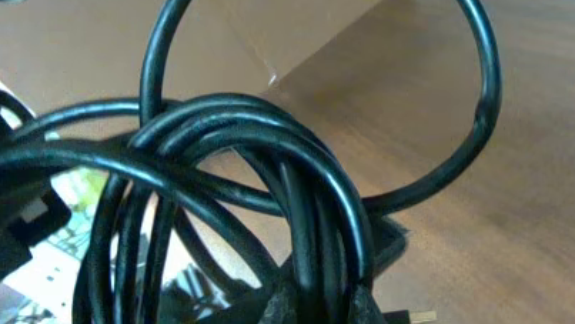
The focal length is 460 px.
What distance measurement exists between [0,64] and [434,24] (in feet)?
2.560

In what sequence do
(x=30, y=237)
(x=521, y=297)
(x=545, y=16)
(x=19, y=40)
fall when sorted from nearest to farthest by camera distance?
1. (x=30, y=237)
2. (x=521, y=297)
3. (x=545, y=16)
4. (x=19, y=40)

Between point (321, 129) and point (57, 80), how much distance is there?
0.486m

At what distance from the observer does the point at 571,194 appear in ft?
1.543

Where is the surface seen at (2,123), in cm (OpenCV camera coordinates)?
(-8.2, -1.1, 14.2)

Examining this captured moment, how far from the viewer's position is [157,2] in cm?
88.4

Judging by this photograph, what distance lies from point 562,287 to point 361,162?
0.339 metres

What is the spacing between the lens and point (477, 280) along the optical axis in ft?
1.526

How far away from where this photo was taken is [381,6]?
105.2cm

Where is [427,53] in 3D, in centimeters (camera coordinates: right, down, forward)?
(25.5, -19.7, 81.3)

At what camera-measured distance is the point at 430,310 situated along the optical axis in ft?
1.544

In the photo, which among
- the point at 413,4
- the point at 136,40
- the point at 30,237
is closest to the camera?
the point at 30,237

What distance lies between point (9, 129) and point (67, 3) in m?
0.791

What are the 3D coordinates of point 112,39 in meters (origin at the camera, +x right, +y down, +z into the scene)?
(-0.321, -0.228, 0.878)

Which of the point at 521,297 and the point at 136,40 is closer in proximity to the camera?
the point at 521,297

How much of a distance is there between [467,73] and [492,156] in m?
0.199

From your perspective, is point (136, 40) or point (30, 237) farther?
point (136, 40)

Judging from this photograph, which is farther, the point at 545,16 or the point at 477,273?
the point at 545,16

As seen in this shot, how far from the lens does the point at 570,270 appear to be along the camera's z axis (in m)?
0.418

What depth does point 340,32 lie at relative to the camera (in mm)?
1057

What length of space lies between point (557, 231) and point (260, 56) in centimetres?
71.4

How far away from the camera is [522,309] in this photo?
16.52 inches

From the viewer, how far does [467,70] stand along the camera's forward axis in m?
0.717
